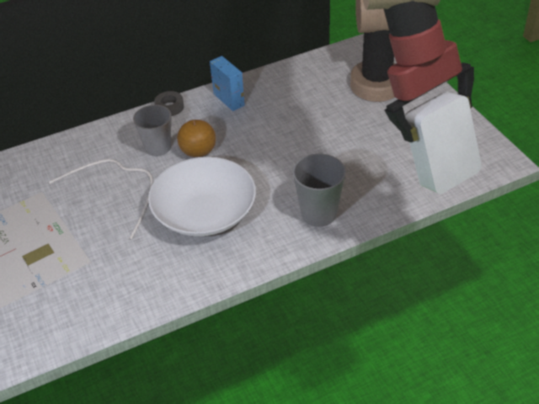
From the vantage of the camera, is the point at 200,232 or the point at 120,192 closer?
the point at 200,232

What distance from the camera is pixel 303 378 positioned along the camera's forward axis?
6.392 ft

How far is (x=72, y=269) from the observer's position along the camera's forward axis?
1.333 meters

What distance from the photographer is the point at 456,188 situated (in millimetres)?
1429

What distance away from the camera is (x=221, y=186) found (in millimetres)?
1443

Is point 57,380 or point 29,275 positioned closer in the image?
point 29,275

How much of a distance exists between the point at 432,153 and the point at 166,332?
50.9cm

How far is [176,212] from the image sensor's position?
4.623 feet

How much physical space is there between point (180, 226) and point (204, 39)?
0.713m

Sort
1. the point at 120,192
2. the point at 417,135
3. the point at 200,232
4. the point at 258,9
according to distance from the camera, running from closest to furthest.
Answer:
the point at 417,135, the point at 200,232, the point at 120,192, the point at 258,9

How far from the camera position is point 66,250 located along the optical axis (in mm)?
1364

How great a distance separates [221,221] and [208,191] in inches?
3.17

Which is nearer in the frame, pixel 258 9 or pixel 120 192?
pixel 120 192

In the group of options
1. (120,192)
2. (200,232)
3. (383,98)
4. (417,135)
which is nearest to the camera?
(417,135)

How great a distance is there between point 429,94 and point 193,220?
0.569 m

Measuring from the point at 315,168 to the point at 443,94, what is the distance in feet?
1.098

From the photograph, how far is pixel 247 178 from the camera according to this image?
4.631ft

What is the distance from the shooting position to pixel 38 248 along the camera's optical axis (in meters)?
1.370

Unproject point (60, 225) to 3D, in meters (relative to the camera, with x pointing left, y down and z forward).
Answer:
(0.369, 0.042, 1.405)

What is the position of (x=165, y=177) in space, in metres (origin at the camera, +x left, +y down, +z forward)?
(0.186, -0.044, 1.424)

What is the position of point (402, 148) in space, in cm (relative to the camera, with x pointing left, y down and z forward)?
(-25.1, -10.1, 150.9)

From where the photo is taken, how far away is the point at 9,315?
1.273 m

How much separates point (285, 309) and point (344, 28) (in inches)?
51.84
